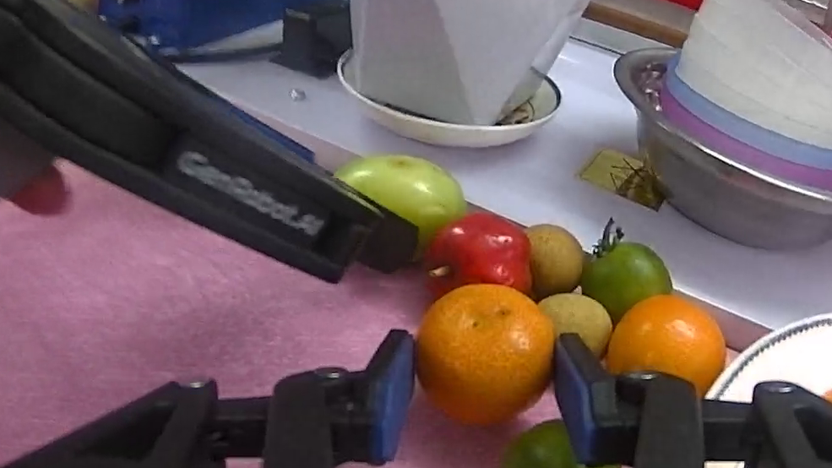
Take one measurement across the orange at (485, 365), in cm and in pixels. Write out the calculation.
True span ≈ 3.2 cm
Opposite edges: (485, 285), (485, 425)
Span in pixels = 425 - 285 = 140 px
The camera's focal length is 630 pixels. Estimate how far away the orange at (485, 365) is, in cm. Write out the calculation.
Distance from the camera = focal length · true span / span in pixels = 630 · 3.2 / 140 = 14.4 cm
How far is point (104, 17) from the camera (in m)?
0.347
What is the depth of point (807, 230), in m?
0.233
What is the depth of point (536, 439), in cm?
14.3
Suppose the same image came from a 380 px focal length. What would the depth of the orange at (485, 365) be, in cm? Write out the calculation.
Distance from the camera = focal length · true span / span in pixels = 380 · 3.2 / 140 = 8.7 cm
